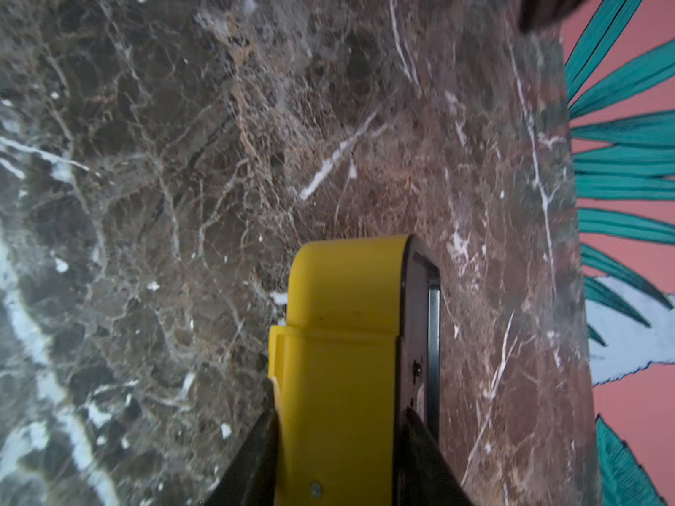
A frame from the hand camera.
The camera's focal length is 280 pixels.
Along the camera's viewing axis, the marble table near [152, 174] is 125 millimeters out.
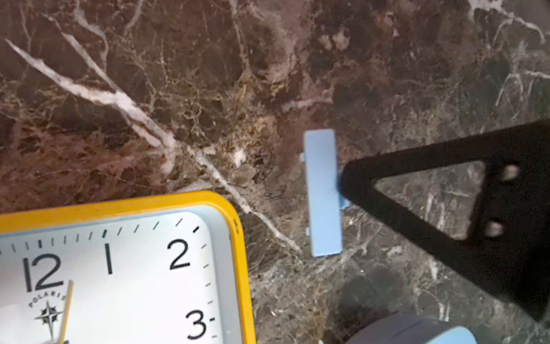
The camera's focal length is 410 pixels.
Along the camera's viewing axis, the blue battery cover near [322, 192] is 207 millimeters out.
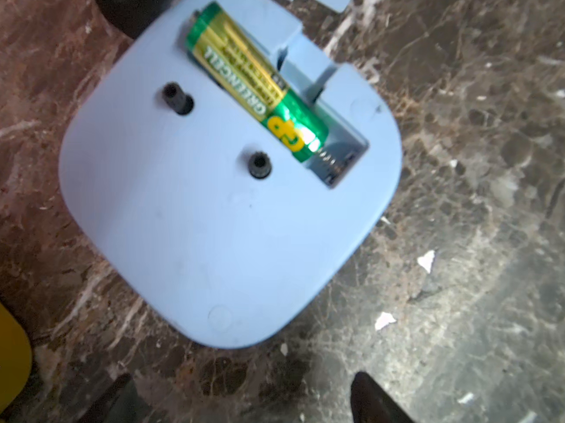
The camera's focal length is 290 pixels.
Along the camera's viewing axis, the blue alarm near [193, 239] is 80 millimeters out.
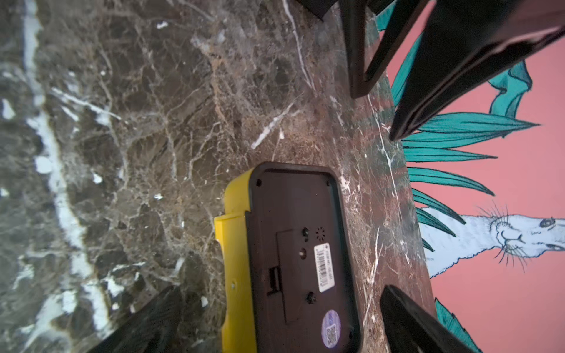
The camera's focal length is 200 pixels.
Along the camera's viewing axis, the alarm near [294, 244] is 142 millimeters out.
